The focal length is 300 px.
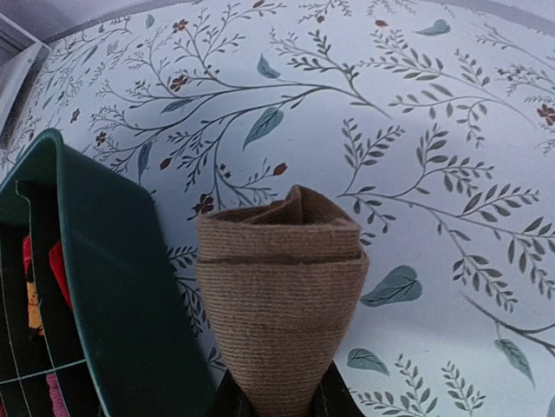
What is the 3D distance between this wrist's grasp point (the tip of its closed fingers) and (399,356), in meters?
0.07

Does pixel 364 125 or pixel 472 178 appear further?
pixel 364 125

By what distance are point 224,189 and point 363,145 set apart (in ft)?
0.28

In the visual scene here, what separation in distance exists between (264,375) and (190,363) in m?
0.09

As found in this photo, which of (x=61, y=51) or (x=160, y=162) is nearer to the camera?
(x=160, y=162)

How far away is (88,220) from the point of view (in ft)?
0.37

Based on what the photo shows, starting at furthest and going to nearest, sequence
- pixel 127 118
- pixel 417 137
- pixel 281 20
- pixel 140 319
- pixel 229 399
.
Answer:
pixel 127 118, pixel 281 20, pixel 417 137, pixel 140 319, pixel 229 399

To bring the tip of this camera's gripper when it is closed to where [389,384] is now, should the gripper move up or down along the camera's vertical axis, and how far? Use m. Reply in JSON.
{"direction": "down", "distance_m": 0.036}

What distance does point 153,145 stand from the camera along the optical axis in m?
0.20

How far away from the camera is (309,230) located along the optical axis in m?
0.08

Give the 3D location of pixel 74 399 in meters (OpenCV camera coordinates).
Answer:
(-0.106, 0.099, 0.105)

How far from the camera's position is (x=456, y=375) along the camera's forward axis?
0.11m

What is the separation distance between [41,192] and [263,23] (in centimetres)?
19.9

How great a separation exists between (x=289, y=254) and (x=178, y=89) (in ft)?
0.61

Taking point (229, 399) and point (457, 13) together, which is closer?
point (229, 399)

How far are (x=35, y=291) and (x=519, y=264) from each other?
25.8 centimetres

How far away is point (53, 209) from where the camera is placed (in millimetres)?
150

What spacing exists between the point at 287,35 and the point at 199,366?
0.730 feet

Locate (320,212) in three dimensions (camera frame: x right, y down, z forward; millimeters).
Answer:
(14, 2, 103)

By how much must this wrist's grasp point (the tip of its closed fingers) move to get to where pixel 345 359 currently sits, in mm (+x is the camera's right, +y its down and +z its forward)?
(32, 24, 39)

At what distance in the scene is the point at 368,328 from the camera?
0.13 meters

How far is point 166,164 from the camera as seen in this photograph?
19.3 centimetres

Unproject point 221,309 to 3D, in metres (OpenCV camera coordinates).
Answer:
(-0.015, 0.026, 0.072)

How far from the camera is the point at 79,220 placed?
0.351 ft

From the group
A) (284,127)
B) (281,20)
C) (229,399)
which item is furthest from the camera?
(281,20)

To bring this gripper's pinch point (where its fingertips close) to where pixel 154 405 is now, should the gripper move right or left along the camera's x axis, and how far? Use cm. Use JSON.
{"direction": "left", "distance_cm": 5.3}

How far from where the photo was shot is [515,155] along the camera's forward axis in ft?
0.41
